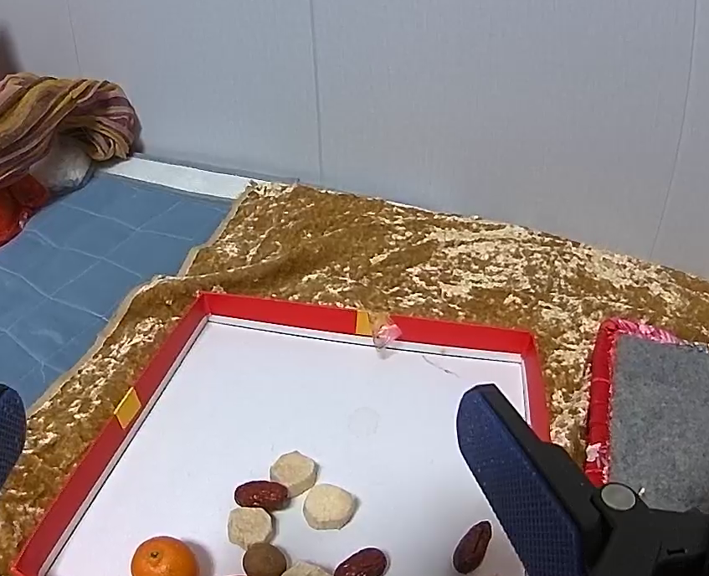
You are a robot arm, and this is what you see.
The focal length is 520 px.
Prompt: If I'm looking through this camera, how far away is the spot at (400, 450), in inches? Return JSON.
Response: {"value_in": 12.2}

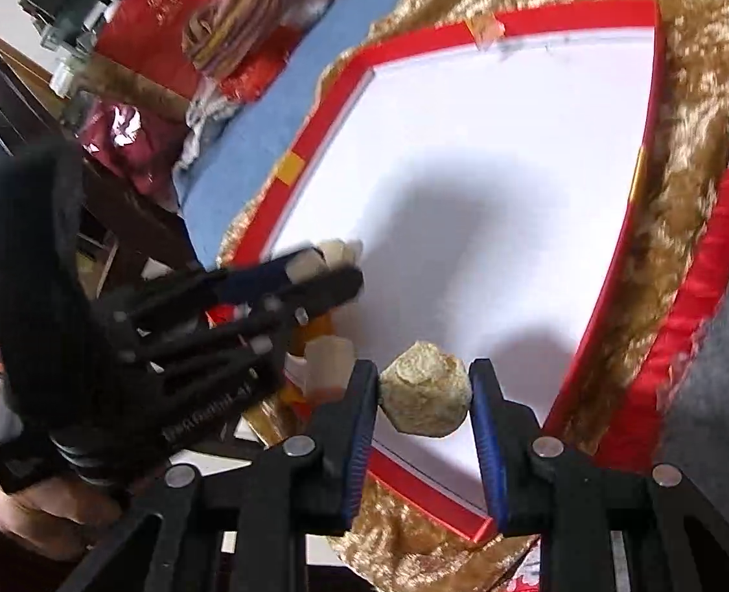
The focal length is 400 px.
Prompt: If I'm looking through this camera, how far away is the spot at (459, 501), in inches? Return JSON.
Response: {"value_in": 5.3}

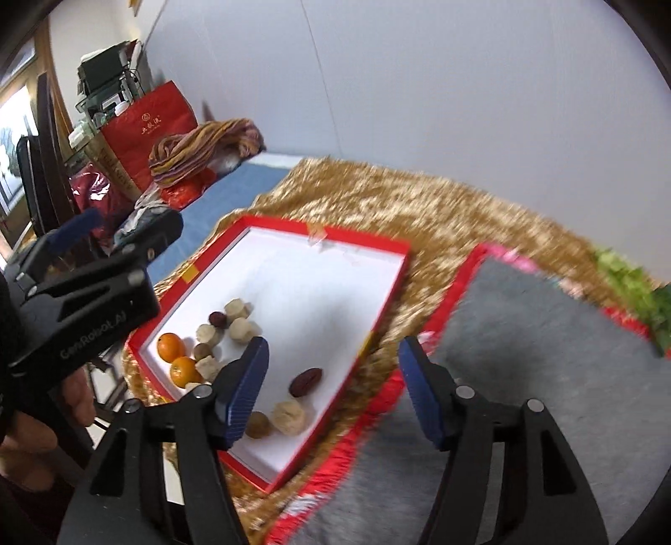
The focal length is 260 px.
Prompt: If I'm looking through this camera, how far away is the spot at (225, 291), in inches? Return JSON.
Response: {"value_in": 11.9}

